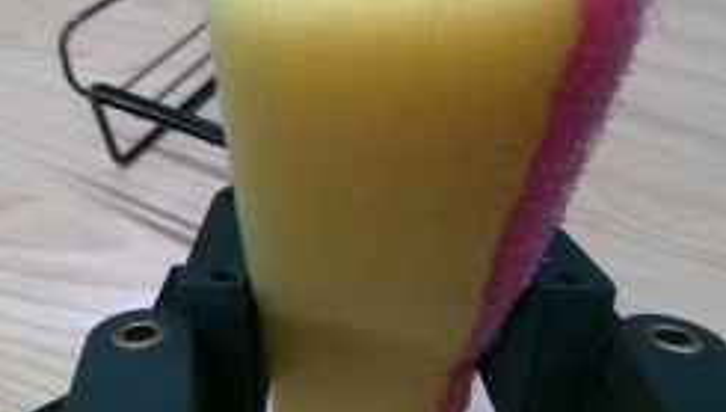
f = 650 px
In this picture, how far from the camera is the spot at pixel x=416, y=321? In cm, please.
The spot at pixel x=416, y=321 has a depth from the camera of 7.6cm.

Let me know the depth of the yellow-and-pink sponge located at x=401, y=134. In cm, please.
From the lens, the yellow-and-pink sponge located at x=401, y=134 is about 5.5cm away.

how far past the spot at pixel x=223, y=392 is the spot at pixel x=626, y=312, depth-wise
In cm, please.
From the camera, the spot at pixel x=626, y=312 is more distant than the spot at pixel x=223, y=392 by 14.6cm.

